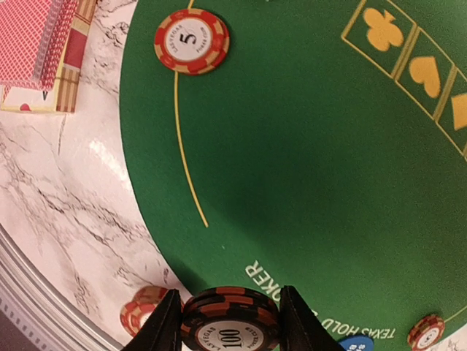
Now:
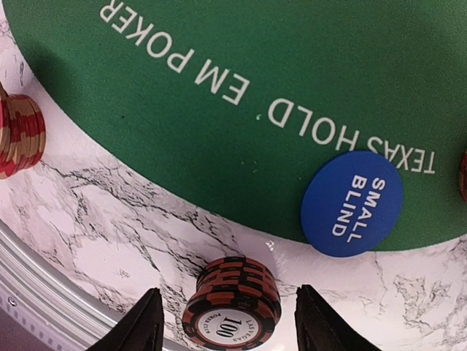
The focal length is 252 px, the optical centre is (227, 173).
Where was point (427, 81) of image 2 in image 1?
[403, 302]
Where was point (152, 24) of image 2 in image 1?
[277, 284]
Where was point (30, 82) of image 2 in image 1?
[174, 285]
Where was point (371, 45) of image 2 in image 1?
[379, 293]
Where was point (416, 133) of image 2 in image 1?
[387, 324]
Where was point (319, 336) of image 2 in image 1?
on the gripper
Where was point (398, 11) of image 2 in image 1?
[402, 273]
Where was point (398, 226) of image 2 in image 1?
out of view
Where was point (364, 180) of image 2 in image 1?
[355, 346]
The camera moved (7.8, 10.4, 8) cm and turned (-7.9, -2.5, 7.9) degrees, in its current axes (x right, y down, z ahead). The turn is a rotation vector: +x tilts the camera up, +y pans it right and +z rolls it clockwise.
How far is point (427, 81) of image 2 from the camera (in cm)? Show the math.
Same point in image 1: (403, 302)
Lens distortion: too large to triangulate
Depth by eye ≈ 8.1 cm
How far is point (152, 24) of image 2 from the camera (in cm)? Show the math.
Same point in image 1: (277, 284)
Lens distortion: too large to triangulate
Depth by eye ≈ 8.2 cm
